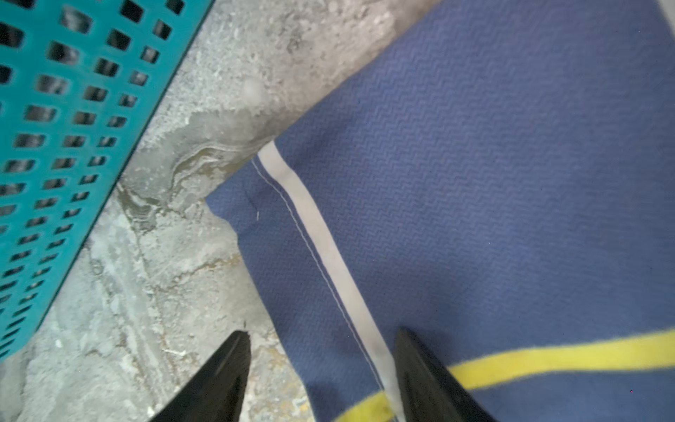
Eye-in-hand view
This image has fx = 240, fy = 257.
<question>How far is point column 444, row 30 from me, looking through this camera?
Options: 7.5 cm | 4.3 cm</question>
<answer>7.5 cm</answer>
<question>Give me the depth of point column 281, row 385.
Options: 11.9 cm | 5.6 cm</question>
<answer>11.9 cm</answer>
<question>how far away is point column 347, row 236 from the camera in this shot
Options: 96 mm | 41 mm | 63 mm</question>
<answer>96 mm</answer>
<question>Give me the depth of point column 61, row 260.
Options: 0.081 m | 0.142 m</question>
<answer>0.142 m</answer>
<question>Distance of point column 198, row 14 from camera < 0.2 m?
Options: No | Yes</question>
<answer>Yes</answer>
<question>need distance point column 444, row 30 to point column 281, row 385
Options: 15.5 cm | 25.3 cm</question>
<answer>15.5 cm</answer>
